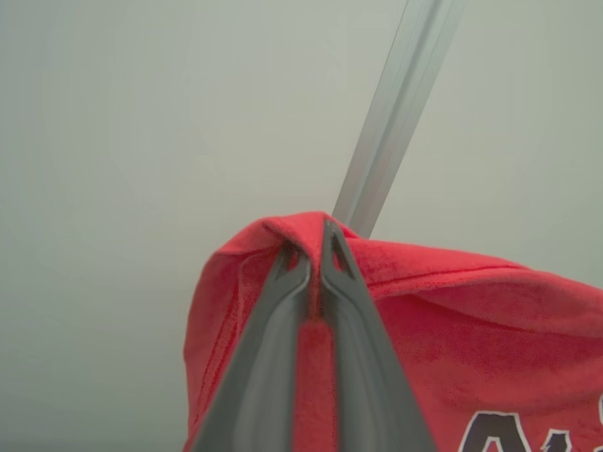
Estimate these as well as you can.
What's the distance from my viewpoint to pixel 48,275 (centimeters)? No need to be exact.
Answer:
34
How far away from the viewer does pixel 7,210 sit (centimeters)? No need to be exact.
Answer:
30
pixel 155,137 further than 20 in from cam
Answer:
No.
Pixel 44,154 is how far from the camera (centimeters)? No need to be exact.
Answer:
29
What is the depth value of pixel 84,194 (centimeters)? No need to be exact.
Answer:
32
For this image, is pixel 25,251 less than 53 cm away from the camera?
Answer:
Yes.
